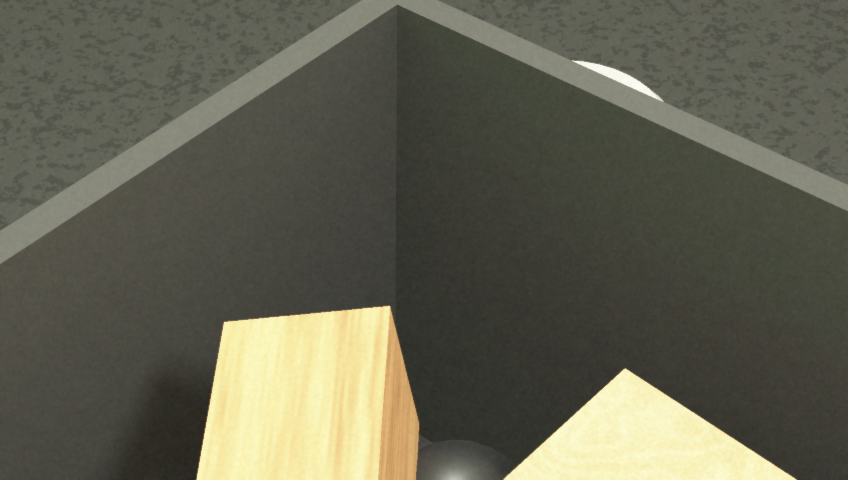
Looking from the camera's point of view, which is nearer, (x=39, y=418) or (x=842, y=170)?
(x=39, y=418)

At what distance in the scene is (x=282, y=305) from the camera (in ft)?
1.557

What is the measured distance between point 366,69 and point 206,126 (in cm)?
6.2

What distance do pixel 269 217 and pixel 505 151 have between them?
0.222 ft

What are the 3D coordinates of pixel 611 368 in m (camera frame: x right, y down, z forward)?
(0.054, 0.037, 0.476)

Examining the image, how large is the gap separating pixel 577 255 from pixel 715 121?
0.853ft

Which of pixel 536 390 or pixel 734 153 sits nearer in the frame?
pixel 734 153

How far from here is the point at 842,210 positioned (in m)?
0.391

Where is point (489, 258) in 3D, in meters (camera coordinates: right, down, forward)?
(0.019, 0.005, 0.486)

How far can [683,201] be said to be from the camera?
42.3 cm

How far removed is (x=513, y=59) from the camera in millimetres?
437

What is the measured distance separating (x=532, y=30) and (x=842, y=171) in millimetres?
158

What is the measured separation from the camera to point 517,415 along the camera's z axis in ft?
1.697

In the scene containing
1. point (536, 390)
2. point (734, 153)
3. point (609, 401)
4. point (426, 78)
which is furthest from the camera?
point (536, 390)

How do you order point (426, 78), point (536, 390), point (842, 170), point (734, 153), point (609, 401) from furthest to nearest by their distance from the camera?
point (842, 170) > point (536, 390) > point (426, 78) > point (734, 153) > point (609, 401)

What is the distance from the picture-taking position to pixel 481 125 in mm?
458

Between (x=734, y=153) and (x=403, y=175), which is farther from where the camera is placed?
(x=403, y=175)

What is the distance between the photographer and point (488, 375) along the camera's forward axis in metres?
0.516

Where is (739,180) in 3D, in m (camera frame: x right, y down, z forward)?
(0.078, -0.015, 0.407)

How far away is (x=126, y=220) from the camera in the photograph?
1.315 ft

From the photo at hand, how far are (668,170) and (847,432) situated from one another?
8.3 cm

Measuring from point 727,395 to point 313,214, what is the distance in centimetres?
12.6

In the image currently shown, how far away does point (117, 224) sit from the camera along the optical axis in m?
0.399
